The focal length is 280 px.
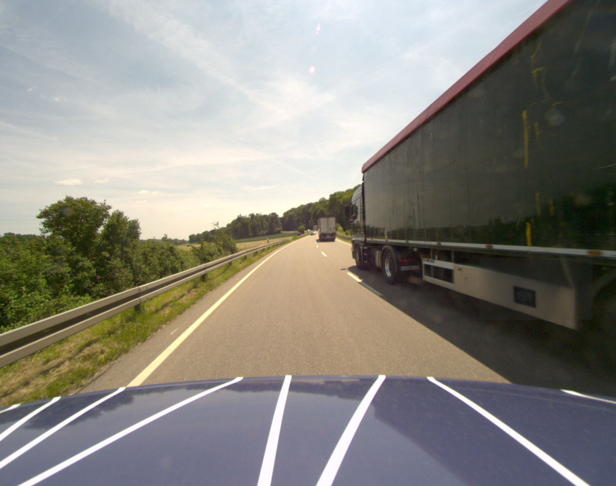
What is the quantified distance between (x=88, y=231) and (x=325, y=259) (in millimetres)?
12186

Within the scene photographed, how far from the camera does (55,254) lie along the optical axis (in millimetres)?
8728

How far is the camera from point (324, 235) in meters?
43.4

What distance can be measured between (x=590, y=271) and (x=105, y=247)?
14.2 metres

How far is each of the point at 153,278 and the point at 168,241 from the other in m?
3.42

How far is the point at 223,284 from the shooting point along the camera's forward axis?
9374mm

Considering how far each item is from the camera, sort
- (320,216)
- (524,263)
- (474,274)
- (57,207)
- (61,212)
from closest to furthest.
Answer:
(524,263) < (474,274) < (61,212) < (57,207) < (320,216)

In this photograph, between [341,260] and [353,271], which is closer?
[353,271]

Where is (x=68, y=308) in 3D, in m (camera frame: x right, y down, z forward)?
(-7.31, 1.98, 7.96)

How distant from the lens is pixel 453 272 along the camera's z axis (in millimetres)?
5489

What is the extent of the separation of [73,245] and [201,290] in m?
6.86

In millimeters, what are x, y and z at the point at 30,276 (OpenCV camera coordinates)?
(-7883, 954, 7333)

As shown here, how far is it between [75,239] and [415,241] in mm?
12290

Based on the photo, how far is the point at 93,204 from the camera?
11.1m

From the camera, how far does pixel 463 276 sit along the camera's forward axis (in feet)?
17.5

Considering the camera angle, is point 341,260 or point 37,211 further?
point 341,260

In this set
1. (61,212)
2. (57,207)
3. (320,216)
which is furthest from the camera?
(320,216)

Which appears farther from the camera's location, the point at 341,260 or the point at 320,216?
the point at 320,216

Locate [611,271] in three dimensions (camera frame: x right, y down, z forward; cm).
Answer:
(263, 25, 261)

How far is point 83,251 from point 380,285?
11405 millimetres

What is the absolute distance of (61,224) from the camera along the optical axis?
9.40 meters

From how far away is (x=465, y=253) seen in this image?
15.4 ft

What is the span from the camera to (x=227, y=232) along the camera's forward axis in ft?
91.1
